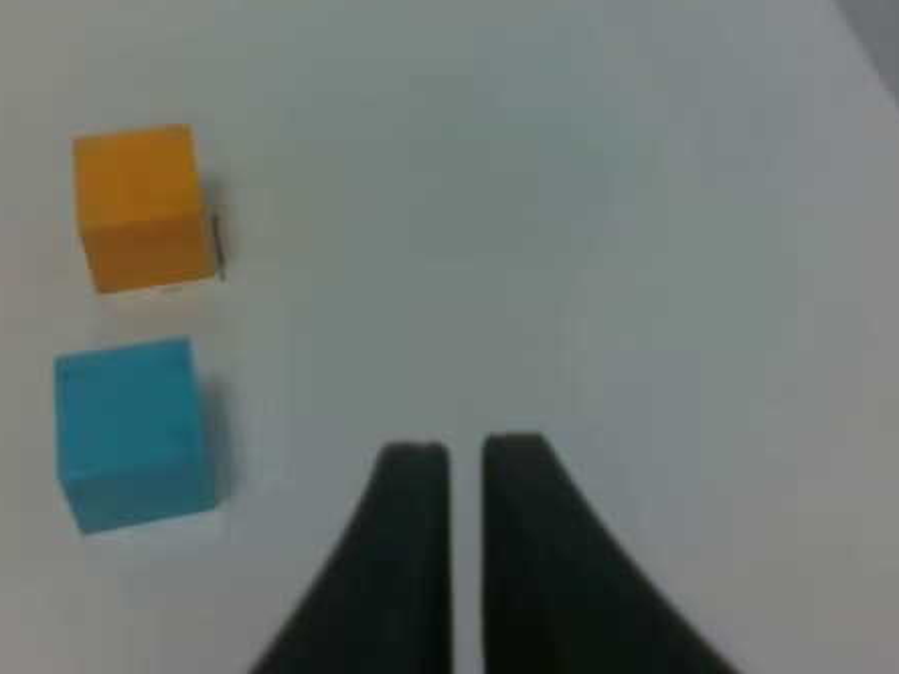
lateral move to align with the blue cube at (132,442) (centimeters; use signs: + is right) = -8
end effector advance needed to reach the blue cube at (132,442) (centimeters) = 21
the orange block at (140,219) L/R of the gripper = left
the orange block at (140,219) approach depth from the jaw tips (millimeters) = 278
